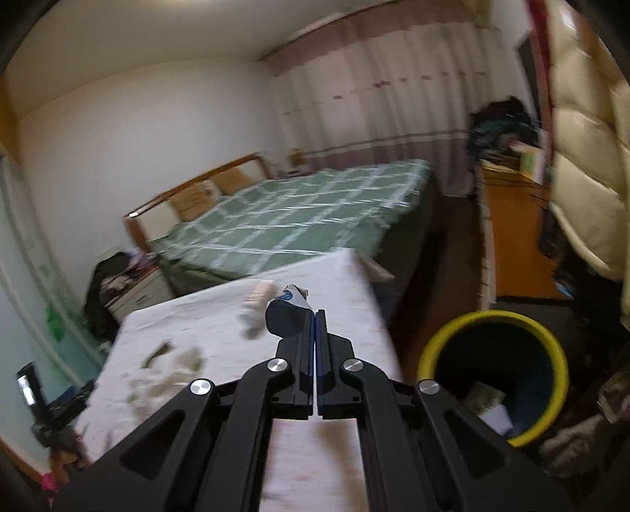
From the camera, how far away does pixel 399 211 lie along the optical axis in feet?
3.664

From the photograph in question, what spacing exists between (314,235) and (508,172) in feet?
4.434

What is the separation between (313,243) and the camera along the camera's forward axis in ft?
3.336

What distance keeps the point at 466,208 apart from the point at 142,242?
10.868 feet

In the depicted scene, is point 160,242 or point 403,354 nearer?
point 403,354

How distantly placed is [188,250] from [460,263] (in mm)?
1982

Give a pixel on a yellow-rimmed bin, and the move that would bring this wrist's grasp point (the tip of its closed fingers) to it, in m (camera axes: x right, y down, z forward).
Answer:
[496, 370], offset (0.340, 0.173, 0.184)

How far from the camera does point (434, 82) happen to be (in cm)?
185.7

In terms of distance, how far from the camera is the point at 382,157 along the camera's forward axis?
8.872 feet

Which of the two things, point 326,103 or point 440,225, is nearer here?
point 440,225

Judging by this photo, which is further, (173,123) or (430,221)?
(173,123)

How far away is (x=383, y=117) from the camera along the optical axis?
2.439 meters

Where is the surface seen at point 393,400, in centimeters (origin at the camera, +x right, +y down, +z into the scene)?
(2.5, 4.4, 6.2)

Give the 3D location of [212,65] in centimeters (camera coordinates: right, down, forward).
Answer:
(-133.0, -254.3, 223.5)

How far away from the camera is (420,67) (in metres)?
1.837

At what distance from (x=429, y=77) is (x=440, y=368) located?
112.15 inches

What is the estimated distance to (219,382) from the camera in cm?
30.7

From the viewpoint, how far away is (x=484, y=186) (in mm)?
1062

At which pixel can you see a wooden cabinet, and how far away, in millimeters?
(520, 236), 614 millimeters
